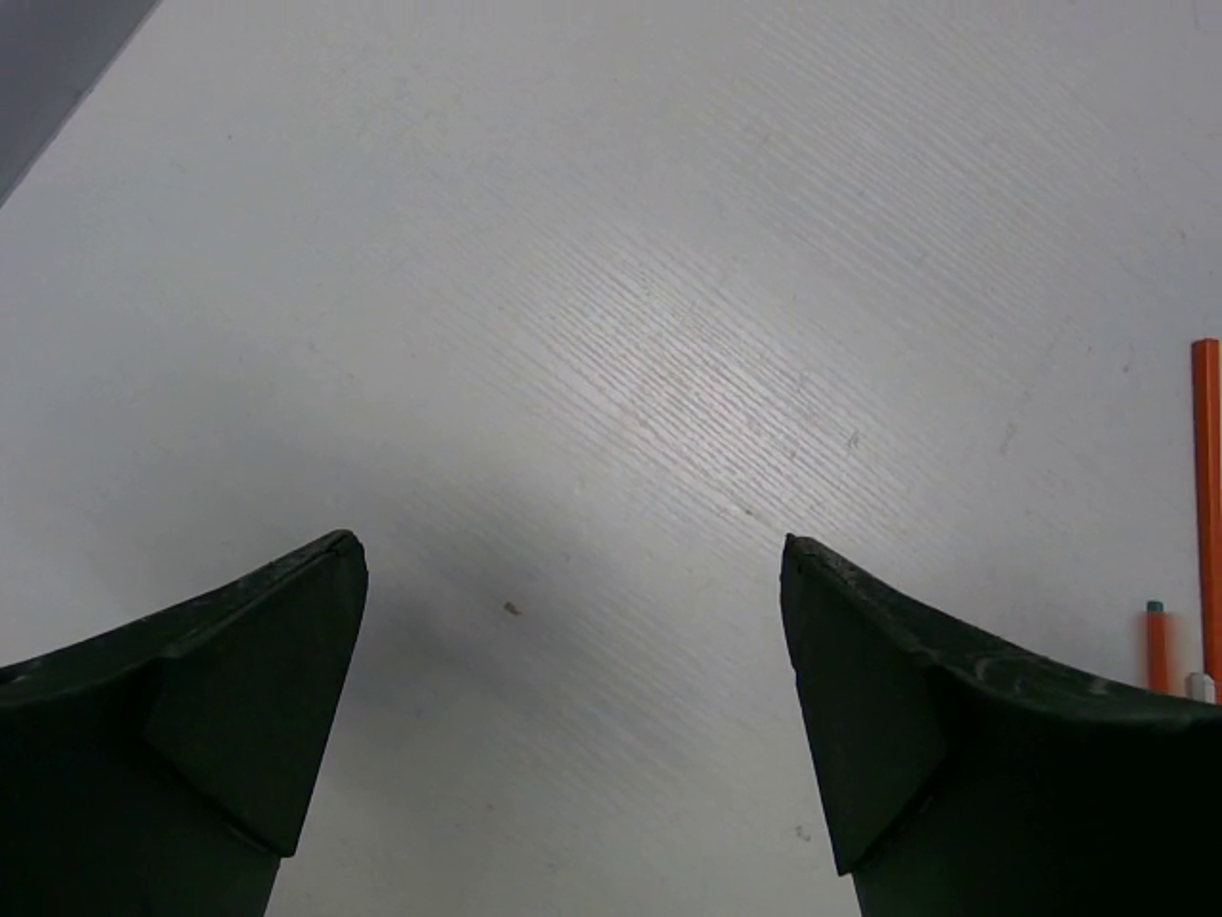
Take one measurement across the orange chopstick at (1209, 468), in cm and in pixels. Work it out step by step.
Real span: about 14.1 cm
Edge pixels: (1205, 341), (1216, 681)
Span in the image = sqrt((1216 - 1205)^2 + (681 - 341)^2) = 340 px
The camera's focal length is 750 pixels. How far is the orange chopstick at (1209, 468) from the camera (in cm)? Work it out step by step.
Depth = focal length * real span / span in the image = 750 * 14.1 / 340 = 31.1 cm
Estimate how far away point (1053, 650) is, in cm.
30.6
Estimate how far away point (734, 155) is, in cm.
29.9
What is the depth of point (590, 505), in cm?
29.7
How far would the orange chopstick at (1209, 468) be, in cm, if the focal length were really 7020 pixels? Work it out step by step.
Depth = focal length * real span / span in the image = 7020 * 14.1 / 340 = 291.1 cm
